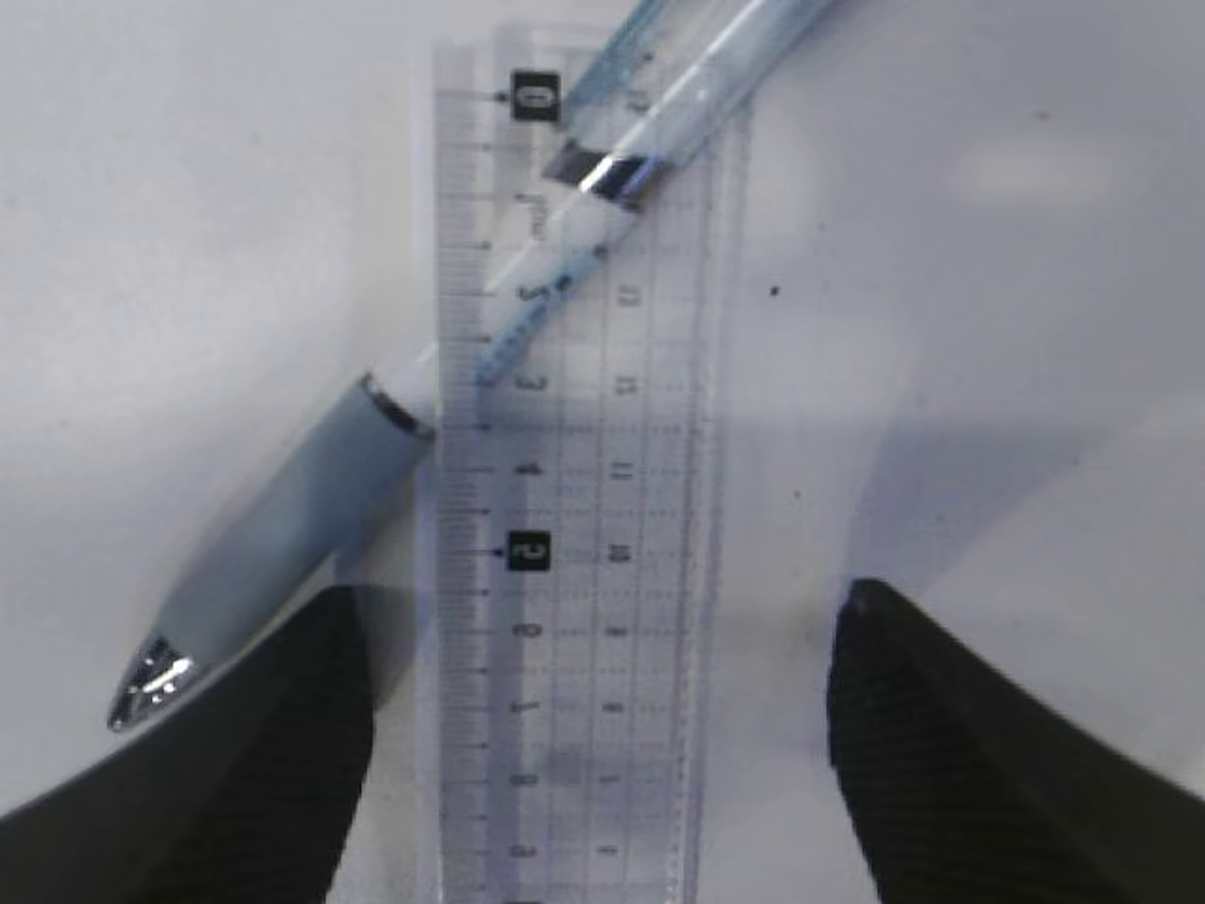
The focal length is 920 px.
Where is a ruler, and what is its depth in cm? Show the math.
Location: (578, 466)
Edge pixels: (437, 464), (720, 464)
Size in pixels = 720 − 437 = 283 px
Actual size ≈ 3.6 cm
Distance = focal length × actual size ÷ size in pixels = 920 × 3.6 ÷ 283 = 11.7 cm
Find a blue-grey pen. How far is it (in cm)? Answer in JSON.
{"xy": [712, 48], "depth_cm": 9.9}
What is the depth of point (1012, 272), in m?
0.117
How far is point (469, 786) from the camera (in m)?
0.119
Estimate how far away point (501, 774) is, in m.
0.118
